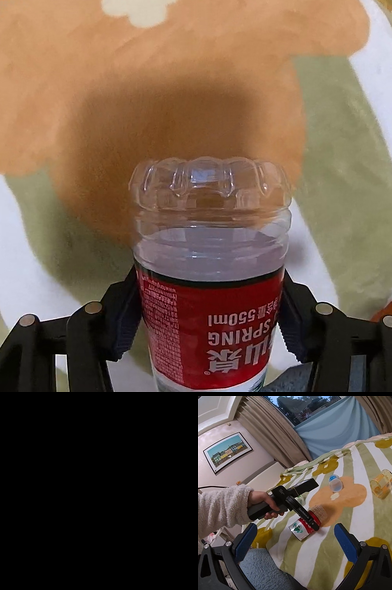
distance camera to the red label located at (x=210, y=314) (centimeters) = 7.5
depth reading for pixel (x=286, y=308) (centimeters) = 8.6
viewer distance to pixel (x=43, y=223) (centimeters) = 14.6
dist the red label located at (x=210, y=314) to pixel (x=153, y=97) (centimeters) = 12.4
pixel (x=31, y=113) depth estimate (centimeters) = 13.2
depth at pixel (x=379, y=77) (centimeters) = 15.0
